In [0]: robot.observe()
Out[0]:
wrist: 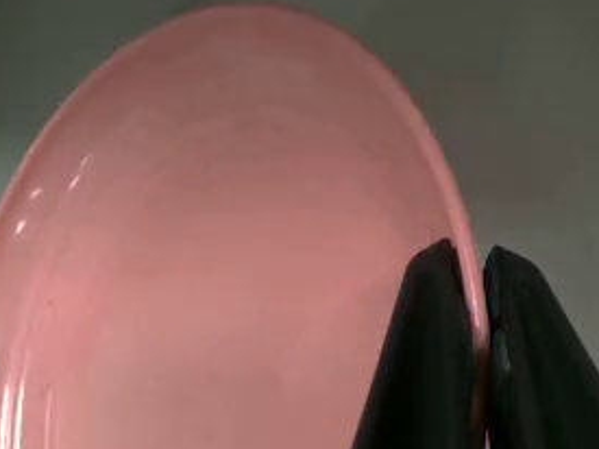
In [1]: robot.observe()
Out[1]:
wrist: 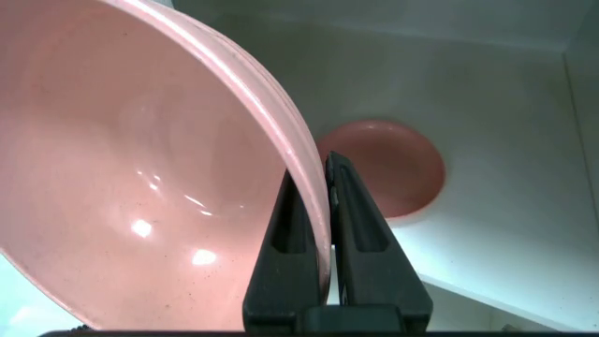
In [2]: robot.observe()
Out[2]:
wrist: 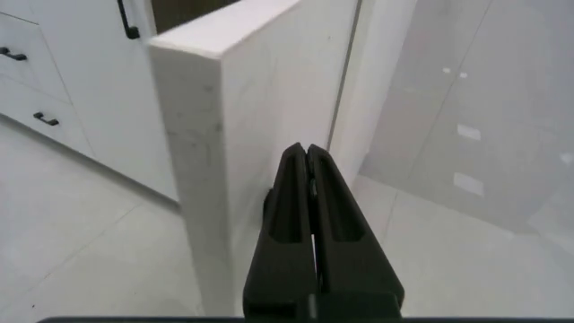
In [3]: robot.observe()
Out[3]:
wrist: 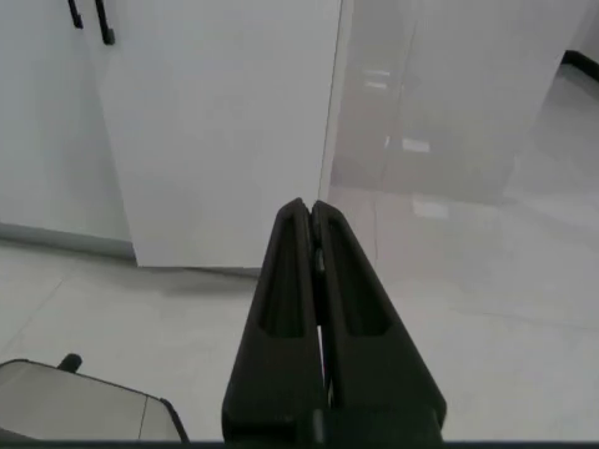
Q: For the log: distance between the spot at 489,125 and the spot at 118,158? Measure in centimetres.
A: 110.8
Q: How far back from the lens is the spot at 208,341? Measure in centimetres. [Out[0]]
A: 17.1
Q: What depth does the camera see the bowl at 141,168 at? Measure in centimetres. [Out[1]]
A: 15.4
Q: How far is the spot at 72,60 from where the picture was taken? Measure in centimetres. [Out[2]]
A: 78.1
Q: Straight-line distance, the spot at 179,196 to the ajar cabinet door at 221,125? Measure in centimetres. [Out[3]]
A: 20.1
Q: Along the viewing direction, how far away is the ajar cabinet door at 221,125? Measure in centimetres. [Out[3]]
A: 74.9
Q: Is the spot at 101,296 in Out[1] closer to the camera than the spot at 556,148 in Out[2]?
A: yes
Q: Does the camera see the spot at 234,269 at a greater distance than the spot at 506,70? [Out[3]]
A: no
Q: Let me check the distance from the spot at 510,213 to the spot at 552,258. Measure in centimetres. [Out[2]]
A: 18.0
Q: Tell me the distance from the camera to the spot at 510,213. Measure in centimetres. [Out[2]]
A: 104.9
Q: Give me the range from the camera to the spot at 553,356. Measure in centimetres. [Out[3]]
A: 91.3
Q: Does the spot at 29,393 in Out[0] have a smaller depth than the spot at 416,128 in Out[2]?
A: yes
